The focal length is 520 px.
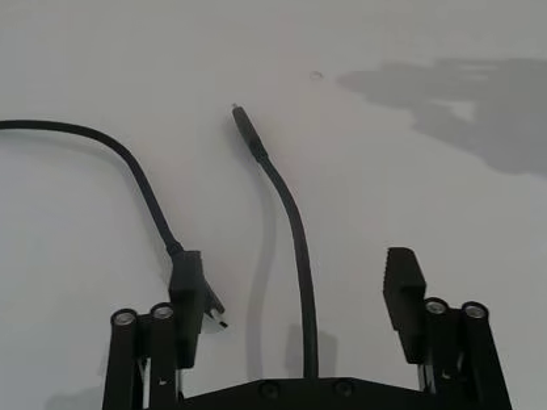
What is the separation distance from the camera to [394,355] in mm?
192

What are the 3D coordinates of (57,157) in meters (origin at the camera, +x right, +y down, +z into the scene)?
(-0.116, -0.026, 0.277)

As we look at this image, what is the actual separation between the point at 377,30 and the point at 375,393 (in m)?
0.294

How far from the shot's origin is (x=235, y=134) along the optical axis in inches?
11.16

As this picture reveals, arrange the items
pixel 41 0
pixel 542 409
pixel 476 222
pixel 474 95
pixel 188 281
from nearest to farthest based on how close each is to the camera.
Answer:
pixel 188 281
pixel 542 409
pixel 476 222
pixel 474 95
pixel 41 0

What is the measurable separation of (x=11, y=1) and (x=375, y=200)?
0.328m

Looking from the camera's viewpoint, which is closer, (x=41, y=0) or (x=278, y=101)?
(x=278, y=101)

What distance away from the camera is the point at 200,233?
0.237 meters

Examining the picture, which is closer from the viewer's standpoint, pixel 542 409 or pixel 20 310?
pixel 542 409

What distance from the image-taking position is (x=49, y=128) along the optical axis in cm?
29.1

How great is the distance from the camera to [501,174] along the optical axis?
254mm

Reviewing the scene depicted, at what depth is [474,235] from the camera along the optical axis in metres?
0.229

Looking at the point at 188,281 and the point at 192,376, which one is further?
the point at 192,376

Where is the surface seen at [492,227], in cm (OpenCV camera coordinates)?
(9.9, 1.0, 23.2)

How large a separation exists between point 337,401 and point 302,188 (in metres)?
0.155

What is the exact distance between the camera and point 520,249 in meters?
0.223

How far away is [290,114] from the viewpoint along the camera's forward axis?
293 millimetres

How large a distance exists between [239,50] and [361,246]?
175mm

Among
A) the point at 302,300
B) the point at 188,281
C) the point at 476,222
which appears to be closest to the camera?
the point at 188,281

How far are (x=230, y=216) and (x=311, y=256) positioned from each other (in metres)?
0.045

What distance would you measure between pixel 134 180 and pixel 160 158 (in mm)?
19

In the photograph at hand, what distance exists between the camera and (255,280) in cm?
21.8

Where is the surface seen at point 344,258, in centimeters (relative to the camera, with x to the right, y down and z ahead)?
(3.1, 2.3, 22.4)
